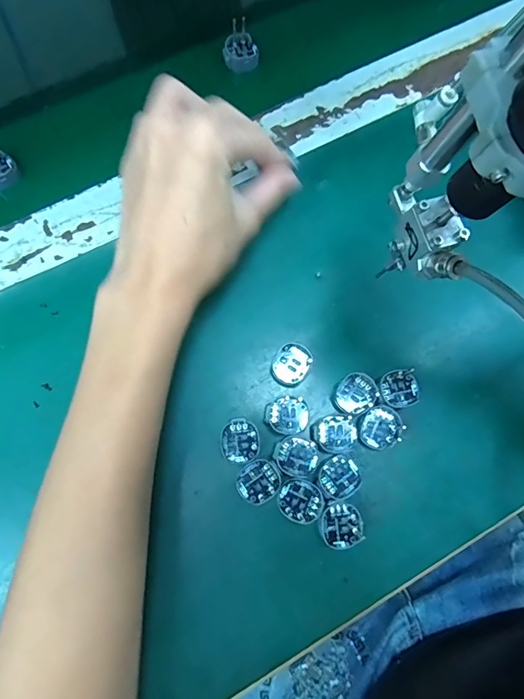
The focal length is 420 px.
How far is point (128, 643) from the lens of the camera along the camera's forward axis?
19.4 centimetres

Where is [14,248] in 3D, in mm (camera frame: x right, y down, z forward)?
(-178, -72, 300)

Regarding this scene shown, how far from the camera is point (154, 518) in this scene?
0.264 m

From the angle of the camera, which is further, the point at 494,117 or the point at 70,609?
the point at 70,609

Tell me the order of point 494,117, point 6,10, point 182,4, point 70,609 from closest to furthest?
point 494,117 < point 70,609 < point 182,4 < point 6,10

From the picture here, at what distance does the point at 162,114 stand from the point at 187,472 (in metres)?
0.212

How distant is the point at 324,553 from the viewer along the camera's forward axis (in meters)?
0.262

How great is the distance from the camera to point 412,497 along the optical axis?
277mm

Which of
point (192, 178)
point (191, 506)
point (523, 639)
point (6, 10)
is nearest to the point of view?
point (192, 178)

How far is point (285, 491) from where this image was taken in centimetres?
26.2

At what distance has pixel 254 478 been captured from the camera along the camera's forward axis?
0.264 metres

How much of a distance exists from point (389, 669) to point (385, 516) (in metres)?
0.249

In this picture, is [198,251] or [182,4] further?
[182,4]

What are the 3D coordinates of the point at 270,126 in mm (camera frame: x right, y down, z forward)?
(7, -177, 332)

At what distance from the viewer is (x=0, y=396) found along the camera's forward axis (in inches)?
10.84

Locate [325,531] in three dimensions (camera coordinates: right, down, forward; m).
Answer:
(0.039, 0.111, 0.257)

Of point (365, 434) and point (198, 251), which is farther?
point (365, 434)

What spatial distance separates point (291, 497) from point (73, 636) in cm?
13.3

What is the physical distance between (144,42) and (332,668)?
853mm

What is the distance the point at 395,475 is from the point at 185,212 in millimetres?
210

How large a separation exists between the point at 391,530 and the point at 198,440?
138 mm

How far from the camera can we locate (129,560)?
0.204m

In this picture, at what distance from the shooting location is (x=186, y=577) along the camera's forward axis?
25.7cm
